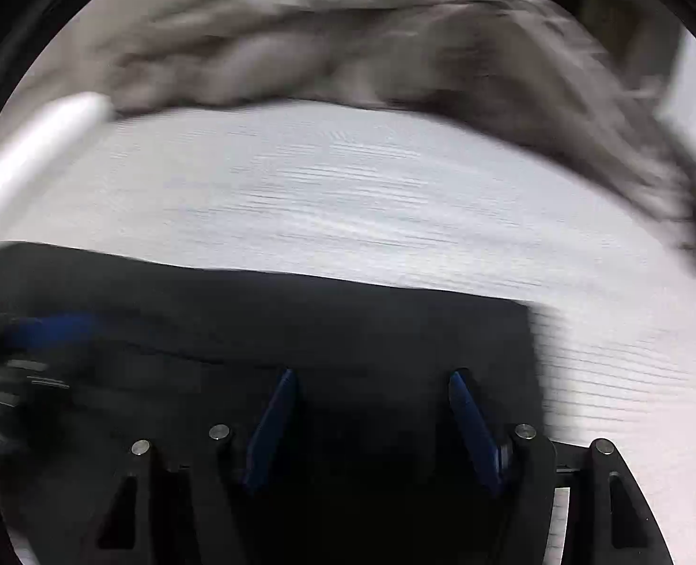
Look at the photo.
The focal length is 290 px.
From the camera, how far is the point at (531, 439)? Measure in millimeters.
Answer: about 65 millimeters
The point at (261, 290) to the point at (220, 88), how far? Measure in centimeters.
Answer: about 37.5 centimeters
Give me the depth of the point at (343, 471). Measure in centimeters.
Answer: about 9.6 centimeters
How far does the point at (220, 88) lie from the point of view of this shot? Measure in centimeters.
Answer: about 32.6 centimeters
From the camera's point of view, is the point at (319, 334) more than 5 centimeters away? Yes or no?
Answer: yes
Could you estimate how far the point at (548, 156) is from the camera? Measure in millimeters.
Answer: about 345 millimeters
